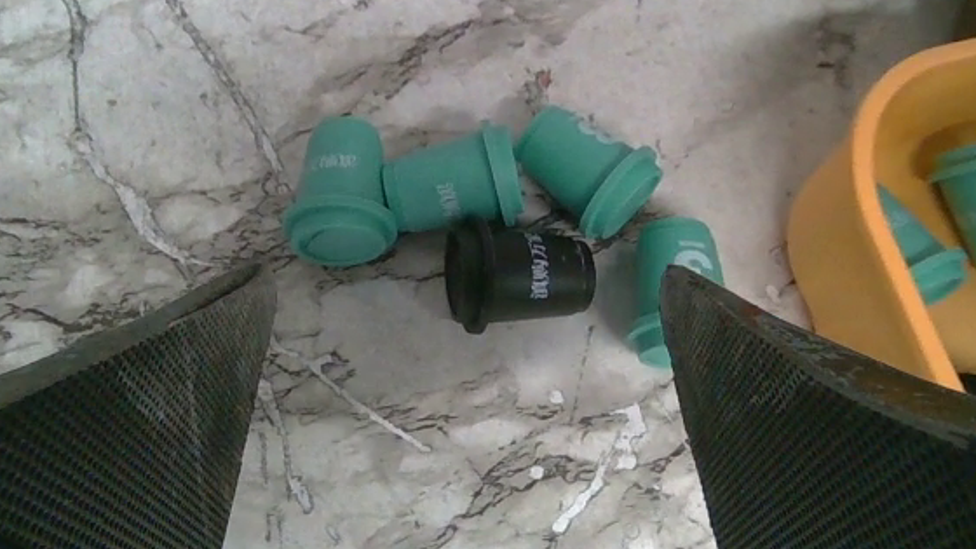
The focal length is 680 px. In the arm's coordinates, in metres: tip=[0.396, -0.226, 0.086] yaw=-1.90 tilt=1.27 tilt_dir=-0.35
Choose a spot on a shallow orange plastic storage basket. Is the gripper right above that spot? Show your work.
Shallow orange plastic storage basket: at (957, 93)
Where the gripper would land: (435, 345)
Error right in the image: about 0.169 m
Error up in the image: about 0.076 m
Image right, in the arm's axes = (cos(yaw), sin(yaw)) = (cos(-1.90), sin(-1.90)) = (-0.323, -0.946)
Image up, in the arm's axes = (-sin(yaw), cos(yaw)) = (0.946, -0.323)
Move = error right * image right + error up * image up = 0.169 * (-0.323, -0.946) + 0.076 * (0.946, -0.323) = (0.017, -0.184) m
Goal = tip + move = (0.396, -0.226) + (0.017, -0.184) = (0.413, -0.410) m
Length of the move = sqrt(0.017^2 + (-0.184)^2) = 0.185 m
Lined up (within 0.02 m)? 0.185 >= 0.02, so no
